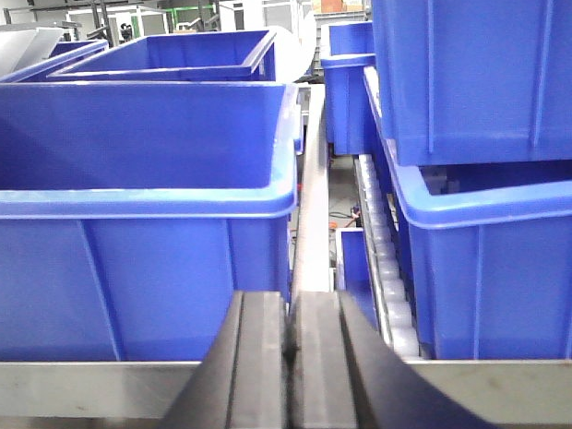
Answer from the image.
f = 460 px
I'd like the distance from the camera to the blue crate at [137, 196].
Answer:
30.8 cm
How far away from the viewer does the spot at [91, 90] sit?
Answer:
58.8 cm
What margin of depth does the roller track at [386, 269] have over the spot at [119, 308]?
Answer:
16.5 cm
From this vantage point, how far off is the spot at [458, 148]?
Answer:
35.7 cm
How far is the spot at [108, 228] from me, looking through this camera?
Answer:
32.1 cm
